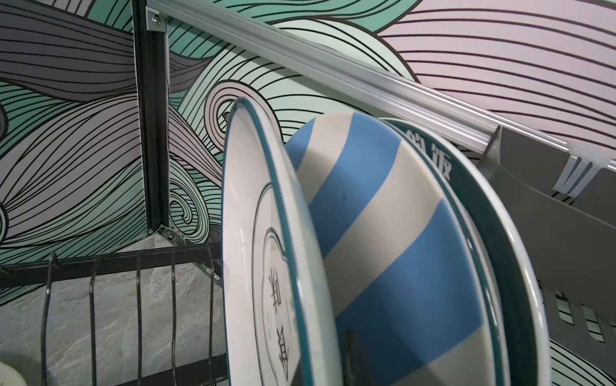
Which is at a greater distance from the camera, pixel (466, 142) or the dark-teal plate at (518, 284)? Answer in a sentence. Seen from the camera, of pixel (466, 142) and the dark-teal plate at (518, 284) the further one is pixel (466, 142).
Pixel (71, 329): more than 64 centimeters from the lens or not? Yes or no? No
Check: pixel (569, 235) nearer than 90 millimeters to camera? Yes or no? No
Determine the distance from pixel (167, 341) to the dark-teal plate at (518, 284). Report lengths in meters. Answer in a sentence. Pixel (167, 341) and the dark-teal plate at (518, 284) sit about 0.456 meters from each other.
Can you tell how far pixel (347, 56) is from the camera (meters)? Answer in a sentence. From the lens, pixel (347, 56) is about 0.294 meters away.
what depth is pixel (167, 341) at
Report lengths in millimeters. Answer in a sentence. From the lens, pixel (167, 341) is about 423 millimeters away.
